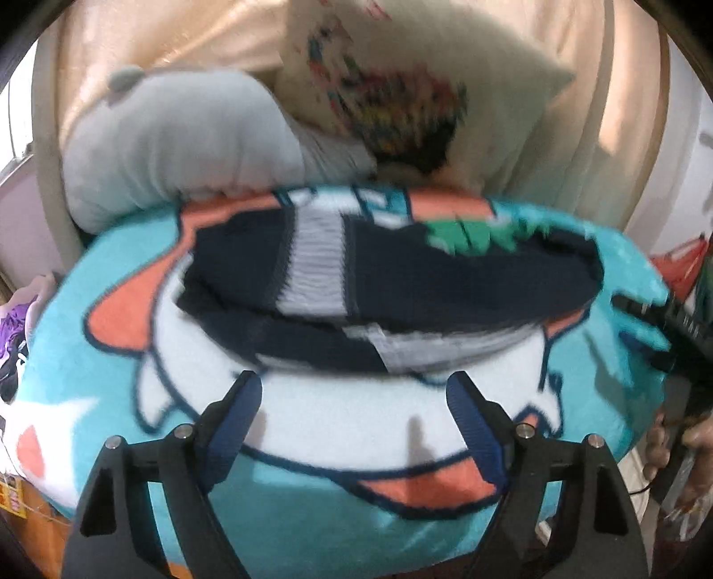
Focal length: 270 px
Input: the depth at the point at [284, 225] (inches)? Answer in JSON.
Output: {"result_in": 8.0}
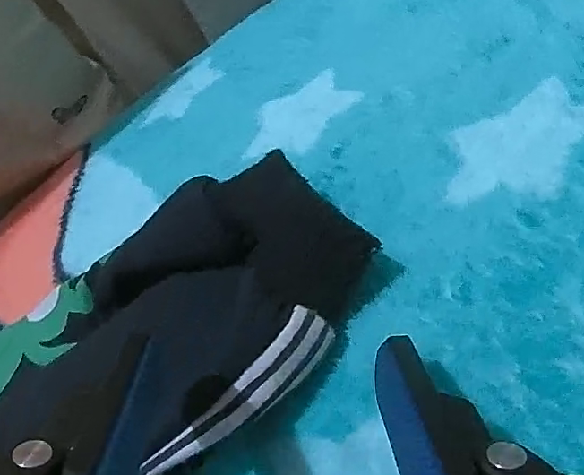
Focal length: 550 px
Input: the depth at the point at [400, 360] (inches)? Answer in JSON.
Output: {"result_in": 4.4}
